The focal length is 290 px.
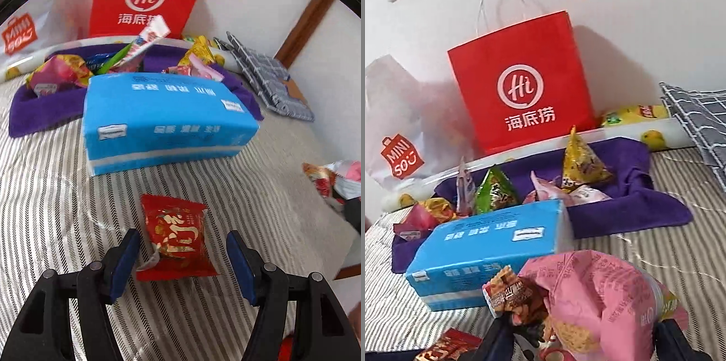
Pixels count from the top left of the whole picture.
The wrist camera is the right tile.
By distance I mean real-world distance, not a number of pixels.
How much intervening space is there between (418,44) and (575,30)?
35.9cm

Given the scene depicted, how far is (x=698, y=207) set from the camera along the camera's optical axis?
0.308 m

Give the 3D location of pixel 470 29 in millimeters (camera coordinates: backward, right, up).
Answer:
(-577, -171, 342)

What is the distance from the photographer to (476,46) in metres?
0.497

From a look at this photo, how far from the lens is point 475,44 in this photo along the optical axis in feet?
1.625

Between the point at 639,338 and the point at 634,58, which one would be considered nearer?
the point at 639,338

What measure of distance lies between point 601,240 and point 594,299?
0.715ft

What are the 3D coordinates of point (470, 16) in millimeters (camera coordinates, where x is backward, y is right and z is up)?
(-562, -173, 372)

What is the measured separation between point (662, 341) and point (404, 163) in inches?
24.28

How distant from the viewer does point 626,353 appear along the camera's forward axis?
7.7cm

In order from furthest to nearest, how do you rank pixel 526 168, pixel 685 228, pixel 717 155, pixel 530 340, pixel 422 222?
pixel 526 168
pixel 422 222
pixel 717 155
pixel 685 228
pixel 530 340

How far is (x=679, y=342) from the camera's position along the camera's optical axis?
0.257 ft

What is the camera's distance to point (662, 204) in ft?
0.976

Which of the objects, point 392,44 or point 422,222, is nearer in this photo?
point 422,222

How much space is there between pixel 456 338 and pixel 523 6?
0.604 m

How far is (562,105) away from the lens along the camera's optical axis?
52.5 centimetres

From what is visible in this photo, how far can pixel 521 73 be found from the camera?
0.511m

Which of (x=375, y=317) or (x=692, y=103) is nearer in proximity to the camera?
(x=375, y=317)

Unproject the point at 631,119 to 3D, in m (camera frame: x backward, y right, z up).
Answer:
(-0.543, 0.161, 0.122)

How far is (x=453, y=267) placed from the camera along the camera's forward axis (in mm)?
241

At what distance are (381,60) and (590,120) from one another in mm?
445

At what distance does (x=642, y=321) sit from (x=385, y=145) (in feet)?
2.061

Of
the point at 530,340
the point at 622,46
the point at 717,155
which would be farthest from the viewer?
the point at 622,46
